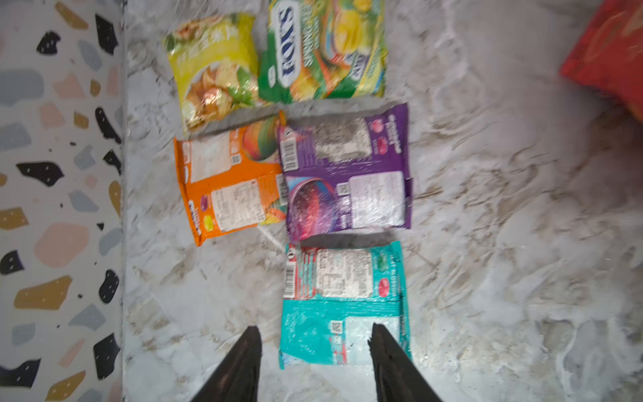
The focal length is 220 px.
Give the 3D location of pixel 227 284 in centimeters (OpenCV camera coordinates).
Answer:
(-11.8, 9.2, 29.6)

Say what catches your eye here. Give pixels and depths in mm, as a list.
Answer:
- teal packet (334, 314): 238 mm

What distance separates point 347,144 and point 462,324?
0.222m

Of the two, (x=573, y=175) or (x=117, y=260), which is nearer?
(x=573, y=175)

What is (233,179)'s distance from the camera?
0.267m

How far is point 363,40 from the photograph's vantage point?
25.1cm

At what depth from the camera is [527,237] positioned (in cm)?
24.2

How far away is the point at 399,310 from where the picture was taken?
0.229m

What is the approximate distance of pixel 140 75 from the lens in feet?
1.141

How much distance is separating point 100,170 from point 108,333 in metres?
0.230

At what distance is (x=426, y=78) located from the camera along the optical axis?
272 mm

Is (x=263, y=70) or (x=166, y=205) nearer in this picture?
(x=263, y=70)

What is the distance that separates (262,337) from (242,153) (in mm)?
215

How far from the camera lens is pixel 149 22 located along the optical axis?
35.2 cm

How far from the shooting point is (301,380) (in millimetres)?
271

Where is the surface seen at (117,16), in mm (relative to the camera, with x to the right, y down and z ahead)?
(-327, -295, 368)

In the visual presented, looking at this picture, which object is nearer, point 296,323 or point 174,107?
point 296,323

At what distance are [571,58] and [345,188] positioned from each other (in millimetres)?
243
